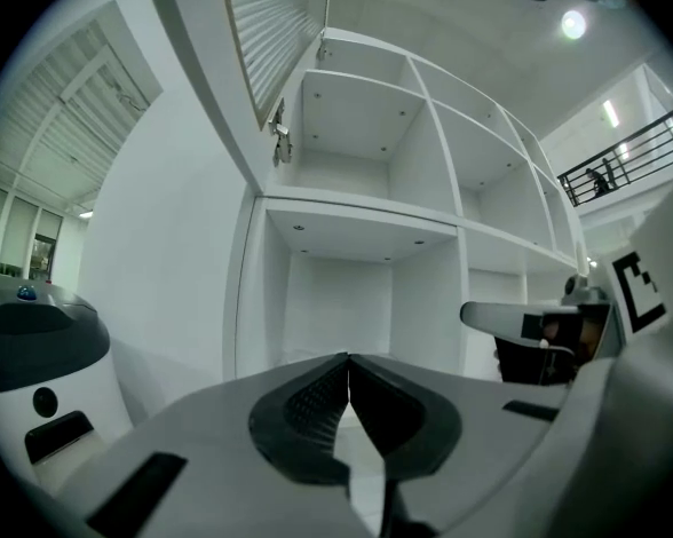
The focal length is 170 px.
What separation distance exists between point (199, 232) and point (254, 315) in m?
0.455

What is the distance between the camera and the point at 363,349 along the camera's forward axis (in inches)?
16.00

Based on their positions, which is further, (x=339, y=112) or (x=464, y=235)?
(x=339, y=112)

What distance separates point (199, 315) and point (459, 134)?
34.57 inches

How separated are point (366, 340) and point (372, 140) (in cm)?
54.3

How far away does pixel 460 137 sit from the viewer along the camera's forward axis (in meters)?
0.333

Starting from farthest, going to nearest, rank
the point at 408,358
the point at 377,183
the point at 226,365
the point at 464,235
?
the point at 377,183, the point at 408,358, the point at 464,235, the point at 226,365

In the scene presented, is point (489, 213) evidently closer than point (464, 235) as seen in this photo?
No

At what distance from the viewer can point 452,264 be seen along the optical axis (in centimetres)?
21.8

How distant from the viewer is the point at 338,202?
0.628ft

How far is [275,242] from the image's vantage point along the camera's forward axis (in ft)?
0.786

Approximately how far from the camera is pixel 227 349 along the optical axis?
155mm

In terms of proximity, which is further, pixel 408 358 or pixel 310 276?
pixel 310 276

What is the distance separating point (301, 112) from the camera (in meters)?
0.318

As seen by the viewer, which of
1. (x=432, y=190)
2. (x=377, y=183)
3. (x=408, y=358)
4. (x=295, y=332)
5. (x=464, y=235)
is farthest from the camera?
(x=377, y=183)

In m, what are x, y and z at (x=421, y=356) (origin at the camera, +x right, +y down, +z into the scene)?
(0.150, 0.157, 0.267)

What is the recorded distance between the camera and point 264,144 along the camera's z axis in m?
0.159

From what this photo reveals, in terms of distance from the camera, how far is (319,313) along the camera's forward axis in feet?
1.342

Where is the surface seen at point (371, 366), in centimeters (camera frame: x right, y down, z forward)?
(1.9, 5.5, 8.9)

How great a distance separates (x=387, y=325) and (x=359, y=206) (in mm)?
330

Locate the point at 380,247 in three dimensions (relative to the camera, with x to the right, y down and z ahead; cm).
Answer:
(8.0, -3.8, 30.4)

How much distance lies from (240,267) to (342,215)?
4.87 inches

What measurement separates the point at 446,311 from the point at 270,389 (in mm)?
248
